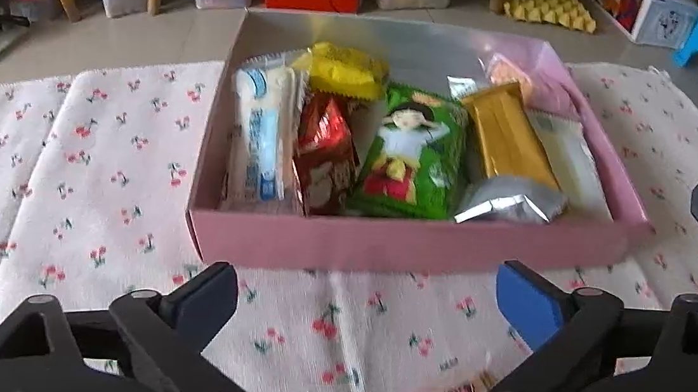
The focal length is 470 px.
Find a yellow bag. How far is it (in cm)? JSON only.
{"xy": [346, 70], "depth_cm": 29.0}
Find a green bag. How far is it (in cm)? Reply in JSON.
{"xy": [415, 158], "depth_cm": 24.2}
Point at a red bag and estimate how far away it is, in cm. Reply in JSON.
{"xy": [323, 152], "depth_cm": 22.0}
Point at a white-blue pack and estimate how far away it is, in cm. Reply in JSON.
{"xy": [260, 133], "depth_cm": 25.3}
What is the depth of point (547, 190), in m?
0.223
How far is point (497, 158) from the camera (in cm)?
25.7
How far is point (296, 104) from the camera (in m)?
0.267
